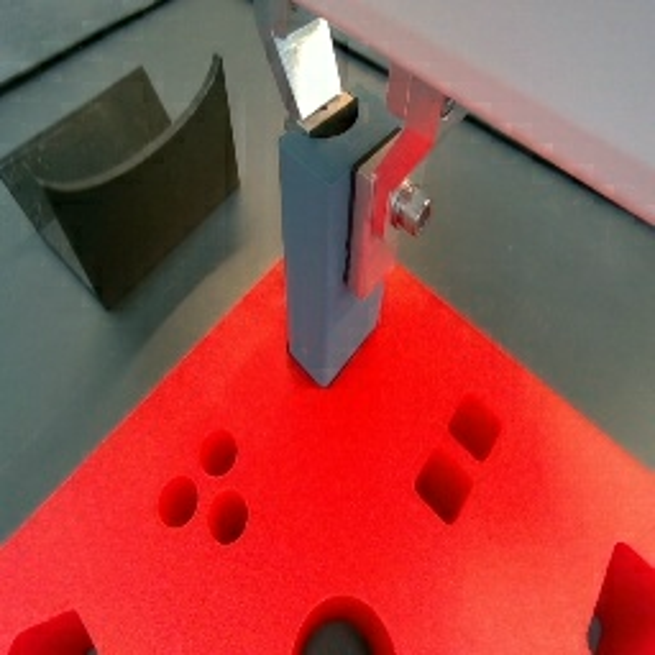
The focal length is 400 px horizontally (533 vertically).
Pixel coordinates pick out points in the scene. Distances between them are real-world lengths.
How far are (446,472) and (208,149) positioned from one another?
210 millimetres

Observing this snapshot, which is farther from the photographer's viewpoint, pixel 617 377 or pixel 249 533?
pixel 617 377

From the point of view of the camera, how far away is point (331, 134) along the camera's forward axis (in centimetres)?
13.1

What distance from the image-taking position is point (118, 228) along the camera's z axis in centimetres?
23.4

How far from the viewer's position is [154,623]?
134 millimetres

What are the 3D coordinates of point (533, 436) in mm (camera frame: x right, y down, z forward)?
(88, 33, 165)

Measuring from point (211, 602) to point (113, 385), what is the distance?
0.434 feet

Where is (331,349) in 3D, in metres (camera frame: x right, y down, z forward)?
(0.005, 0.006, 0.165)

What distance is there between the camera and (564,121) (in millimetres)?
62

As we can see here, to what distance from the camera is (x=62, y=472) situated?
20.8 cm

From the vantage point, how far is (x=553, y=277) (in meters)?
0.267

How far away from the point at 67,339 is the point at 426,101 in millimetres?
238

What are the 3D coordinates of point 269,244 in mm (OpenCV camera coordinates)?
(-35, -45, 279)

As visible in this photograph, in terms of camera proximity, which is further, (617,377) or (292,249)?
(617,377)

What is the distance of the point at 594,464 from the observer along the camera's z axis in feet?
0.523

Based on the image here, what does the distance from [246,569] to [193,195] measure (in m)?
0.194

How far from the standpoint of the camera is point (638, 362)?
0.239m

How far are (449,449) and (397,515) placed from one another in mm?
30

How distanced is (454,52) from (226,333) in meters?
0.140

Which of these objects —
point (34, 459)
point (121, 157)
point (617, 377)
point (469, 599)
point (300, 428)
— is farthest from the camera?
point (121, 157)

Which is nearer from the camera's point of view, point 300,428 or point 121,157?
point 300,428

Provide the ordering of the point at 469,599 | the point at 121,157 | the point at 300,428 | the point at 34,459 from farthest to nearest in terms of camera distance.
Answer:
the point at 121,157, the point at 34,459, the point at 300,428, the point at 469,599

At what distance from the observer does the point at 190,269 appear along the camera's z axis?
0.268 metres
